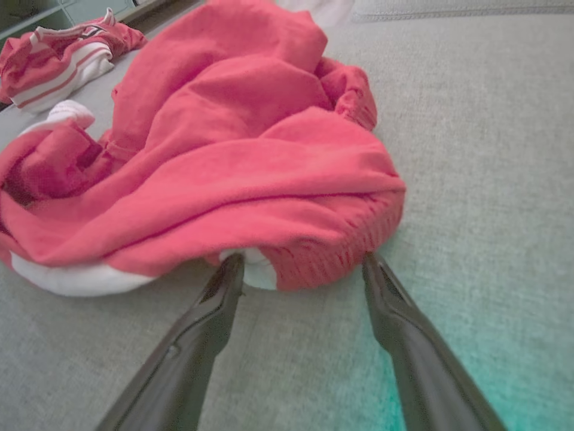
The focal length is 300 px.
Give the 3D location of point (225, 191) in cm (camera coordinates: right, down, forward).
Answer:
(-2.0, -0.8, 9.9)

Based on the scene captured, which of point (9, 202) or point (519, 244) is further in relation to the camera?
point (9, 202)

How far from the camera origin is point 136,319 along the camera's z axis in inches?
4.94

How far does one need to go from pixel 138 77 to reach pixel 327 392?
187mm

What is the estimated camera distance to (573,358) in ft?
0.251

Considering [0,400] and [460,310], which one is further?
[0,400]

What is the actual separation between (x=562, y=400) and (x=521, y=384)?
0.011 metres

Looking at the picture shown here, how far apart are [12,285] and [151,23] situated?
2.693m

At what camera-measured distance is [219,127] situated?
130mm

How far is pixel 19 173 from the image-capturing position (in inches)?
5.49

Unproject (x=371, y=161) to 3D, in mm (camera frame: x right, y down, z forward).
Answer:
(29, -18, 102)

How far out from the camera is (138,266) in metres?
0.101

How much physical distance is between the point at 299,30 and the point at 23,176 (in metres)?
0.145

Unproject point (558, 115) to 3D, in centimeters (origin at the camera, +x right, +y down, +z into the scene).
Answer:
(13.0, -4.8, 13.6)

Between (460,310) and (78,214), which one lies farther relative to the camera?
(78,214)

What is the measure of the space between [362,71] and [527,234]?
9.8cm

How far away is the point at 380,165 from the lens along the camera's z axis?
0.103 metres

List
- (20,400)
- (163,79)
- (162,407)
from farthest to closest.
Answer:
1. (163,79)
2. (20,400)
3. (162,407)

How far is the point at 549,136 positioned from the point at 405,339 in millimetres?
126

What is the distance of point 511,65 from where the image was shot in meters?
0.174

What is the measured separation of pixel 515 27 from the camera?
0.707ft

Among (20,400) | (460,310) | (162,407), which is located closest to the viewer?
(162,407)

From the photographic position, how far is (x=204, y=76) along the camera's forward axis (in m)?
0.138
